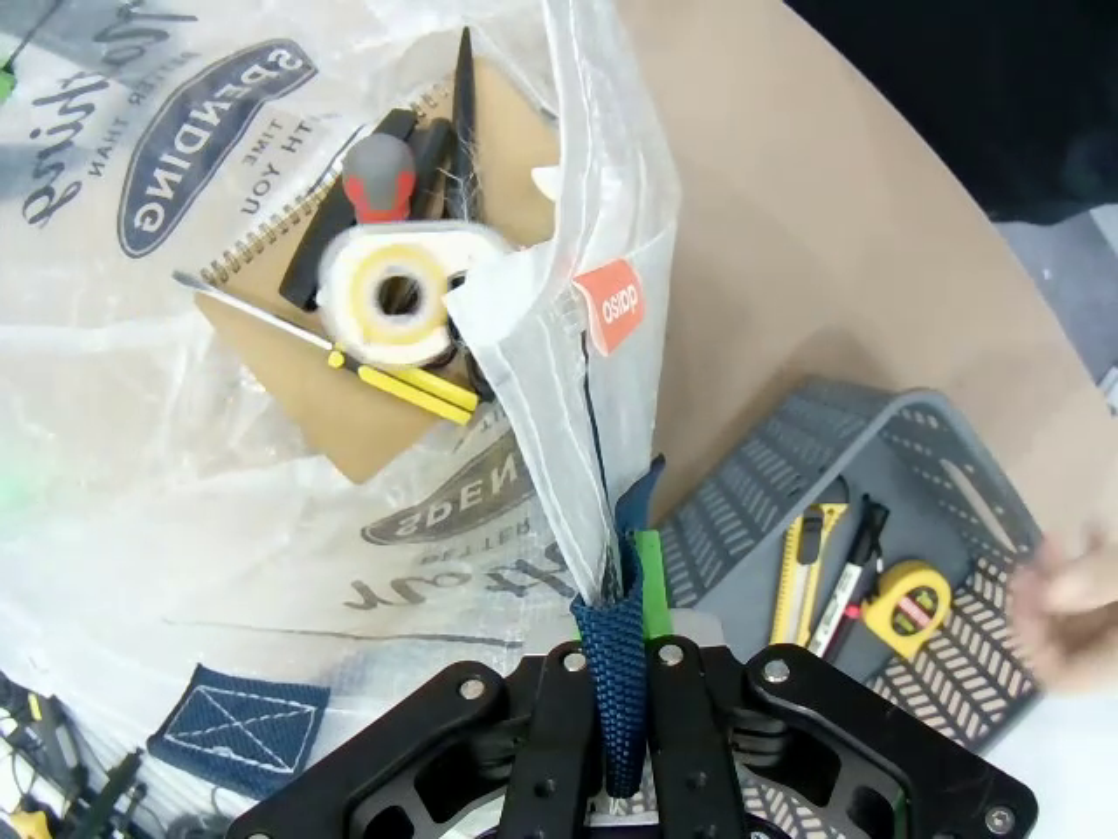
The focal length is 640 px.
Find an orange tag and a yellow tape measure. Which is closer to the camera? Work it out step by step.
Orange tag: pixel (612, 289), depth ≈ 11.0 cm
Yellow tape measure: pixel (910, 607), depth ≈ 35.7 cm
Compare the depths: 11.0 < 35.7
Answer: orange tag
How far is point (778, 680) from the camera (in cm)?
9.3
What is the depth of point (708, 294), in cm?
35.5
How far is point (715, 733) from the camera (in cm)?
8.3
